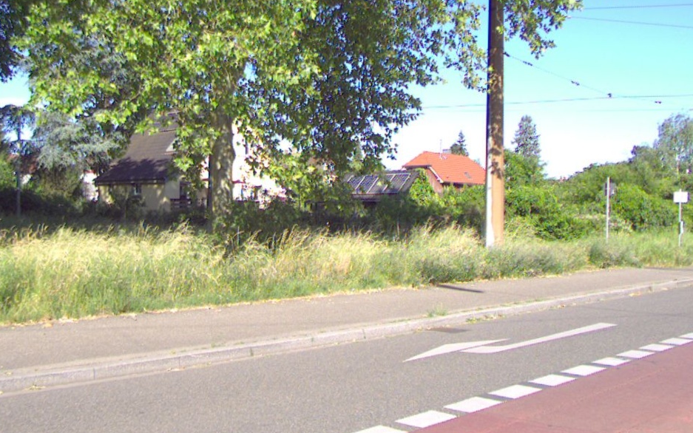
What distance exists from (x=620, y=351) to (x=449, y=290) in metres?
5.12

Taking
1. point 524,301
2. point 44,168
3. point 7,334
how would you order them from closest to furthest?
1. point 7,334
2. point 524,301
3. point 44,168

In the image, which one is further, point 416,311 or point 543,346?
point 416,311

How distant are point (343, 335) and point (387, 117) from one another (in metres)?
8.51

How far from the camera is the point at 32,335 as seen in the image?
7777 millimetres

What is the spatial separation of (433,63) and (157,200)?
2886 centimetres

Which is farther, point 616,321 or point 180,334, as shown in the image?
point 616,321

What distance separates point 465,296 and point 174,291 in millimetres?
5238

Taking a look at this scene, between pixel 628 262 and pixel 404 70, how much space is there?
10298 mm

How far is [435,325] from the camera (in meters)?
10.9

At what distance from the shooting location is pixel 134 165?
44.4 meters

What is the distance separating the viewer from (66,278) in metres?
9.51

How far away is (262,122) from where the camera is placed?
539 inches

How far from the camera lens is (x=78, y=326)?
8.46 meters

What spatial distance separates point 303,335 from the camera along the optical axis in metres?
8.90

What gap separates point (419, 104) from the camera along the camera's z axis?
1803 centimetres

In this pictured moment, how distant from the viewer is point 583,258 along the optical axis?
2036 cm

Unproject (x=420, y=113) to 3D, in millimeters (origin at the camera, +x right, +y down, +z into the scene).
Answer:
(1642, -2306, 17549)

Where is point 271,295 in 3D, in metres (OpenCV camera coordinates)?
(-1.21, 1.22, 11.74)

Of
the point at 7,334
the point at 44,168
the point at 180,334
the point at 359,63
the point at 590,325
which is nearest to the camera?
the point at 7,334

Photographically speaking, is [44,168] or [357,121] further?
[44,168]

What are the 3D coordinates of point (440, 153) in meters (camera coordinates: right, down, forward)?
(9.62, -6.47, 80.84)

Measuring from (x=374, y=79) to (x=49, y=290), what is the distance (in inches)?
409
